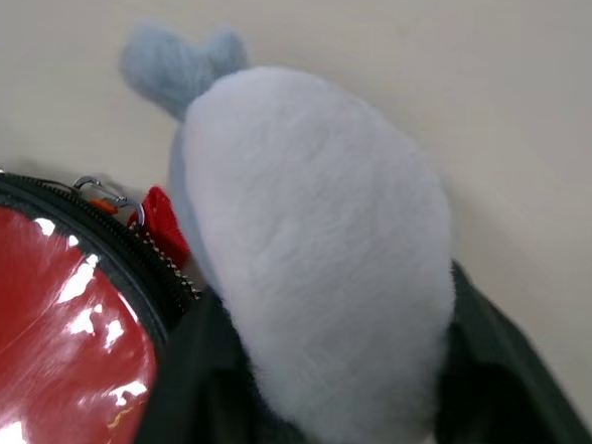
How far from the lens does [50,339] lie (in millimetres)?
124

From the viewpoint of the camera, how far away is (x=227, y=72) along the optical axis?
9.0 centimetres

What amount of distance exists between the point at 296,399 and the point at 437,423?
0.081 ft

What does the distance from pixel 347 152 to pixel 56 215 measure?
4.04 inches

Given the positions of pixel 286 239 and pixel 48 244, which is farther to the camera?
pixel 48 244

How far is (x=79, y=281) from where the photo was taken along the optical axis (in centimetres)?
12.6

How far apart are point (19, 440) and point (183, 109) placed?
0.117m

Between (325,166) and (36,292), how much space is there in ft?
0.369

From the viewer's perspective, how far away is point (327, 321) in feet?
0.197

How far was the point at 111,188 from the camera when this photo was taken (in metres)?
0.145

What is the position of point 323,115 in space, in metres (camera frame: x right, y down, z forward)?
(0.005, -0.018, 0.067)

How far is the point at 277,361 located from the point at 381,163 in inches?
1.39

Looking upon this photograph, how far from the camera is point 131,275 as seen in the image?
0.120 metres

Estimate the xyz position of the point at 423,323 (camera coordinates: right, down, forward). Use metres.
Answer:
(0.020, 0.016, 0.061)

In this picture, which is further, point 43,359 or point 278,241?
point 43,359

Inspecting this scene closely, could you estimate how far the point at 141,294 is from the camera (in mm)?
119

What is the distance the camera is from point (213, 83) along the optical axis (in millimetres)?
80

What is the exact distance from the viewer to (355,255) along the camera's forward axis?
6.0 centimetres

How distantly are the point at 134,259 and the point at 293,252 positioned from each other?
0.263 feet

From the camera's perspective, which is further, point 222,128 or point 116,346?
point 116,346

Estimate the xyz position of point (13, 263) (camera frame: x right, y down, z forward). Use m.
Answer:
(-0.092, 0.013, 0.126)
